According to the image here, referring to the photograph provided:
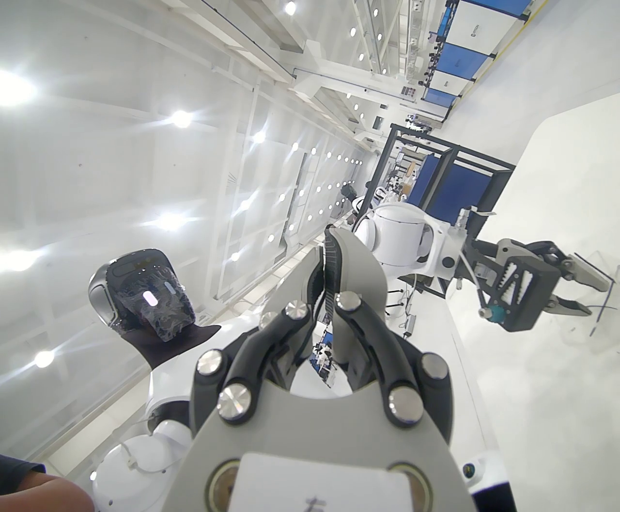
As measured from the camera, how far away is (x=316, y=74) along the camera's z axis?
4478 millimetres

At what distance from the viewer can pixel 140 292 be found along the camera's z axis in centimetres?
48.5

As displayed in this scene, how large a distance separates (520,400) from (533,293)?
277 mm

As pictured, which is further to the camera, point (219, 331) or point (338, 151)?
point (338, 151)

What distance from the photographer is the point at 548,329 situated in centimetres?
34.5

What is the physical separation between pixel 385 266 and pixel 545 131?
2.070ft

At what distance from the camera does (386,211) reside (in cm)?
34.2

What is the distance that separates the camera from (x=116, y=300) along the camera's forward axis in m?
0.458

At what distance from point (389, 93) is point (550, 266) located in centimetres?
551.8

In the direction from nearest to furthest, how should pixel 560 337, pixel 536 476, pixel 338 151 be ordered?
1. pixel 536 476
2. pixel 560 337
3. pixel 338 151

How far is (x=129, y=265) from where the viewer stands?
1.617 ft

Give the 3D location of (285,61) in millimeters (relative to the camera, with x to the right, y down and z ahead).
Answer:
(-474, -3650, 4394)

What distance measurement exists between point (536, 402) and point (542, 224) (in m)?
0.344

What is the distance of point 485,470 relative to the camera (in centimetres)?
63.6

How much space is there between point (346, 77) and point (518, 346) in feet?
17.799

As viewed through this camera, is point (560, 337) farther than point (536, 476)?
Yes

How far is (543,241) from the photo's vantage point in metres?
0.265

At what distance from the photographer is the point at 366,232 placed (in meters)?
0.350

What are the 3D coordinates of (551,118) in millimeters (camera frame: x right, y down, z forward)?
(621, -334, 544)

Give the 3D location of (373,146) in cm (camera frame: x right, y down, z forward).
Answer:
(188.0, -299.0, 680.1)

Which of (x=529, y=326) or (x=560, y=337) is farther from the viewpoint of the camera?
(x=560, y=337)

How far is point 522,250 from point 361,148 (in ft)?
24.156

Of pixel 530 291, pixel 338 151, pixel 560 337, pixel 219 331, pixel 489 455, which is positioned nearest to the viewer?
pixel 530 291
